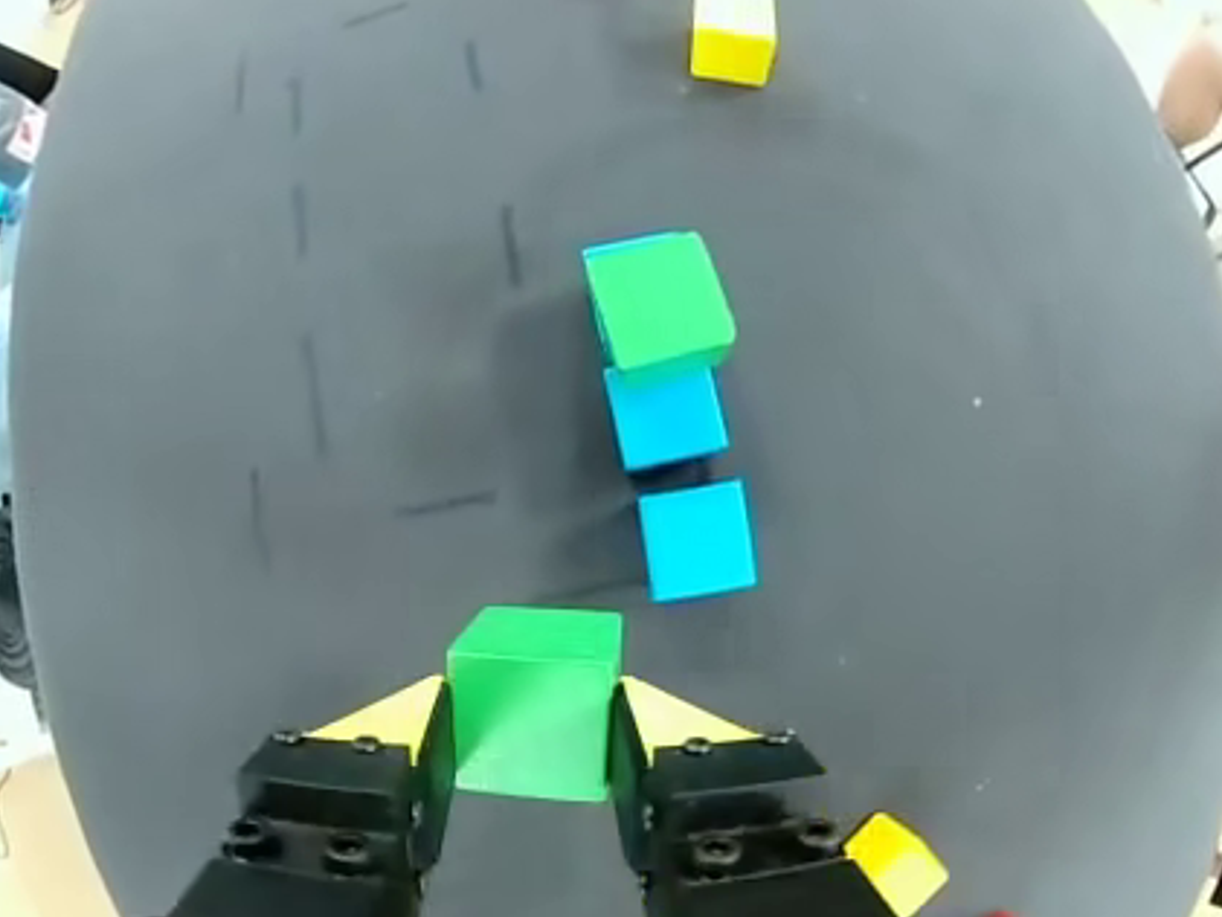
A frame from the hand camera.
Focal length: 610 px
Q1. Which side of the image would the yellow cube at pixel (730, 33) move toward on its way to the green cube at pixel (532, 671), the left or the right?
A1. Left

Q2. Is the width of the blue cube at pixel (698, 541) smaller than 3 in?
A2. Yep

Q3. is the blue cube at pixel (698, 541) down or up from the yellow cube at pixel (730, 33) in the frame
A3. Down

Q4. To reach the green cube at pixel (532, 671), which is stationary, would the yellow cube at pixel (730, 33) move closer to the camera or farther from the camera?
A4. Closer

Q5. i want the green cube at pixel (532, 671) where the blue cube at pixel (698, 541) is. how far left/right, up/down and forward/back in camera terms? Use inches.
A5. Right 1.8 in, up 0.6 in, forward 2.4 in

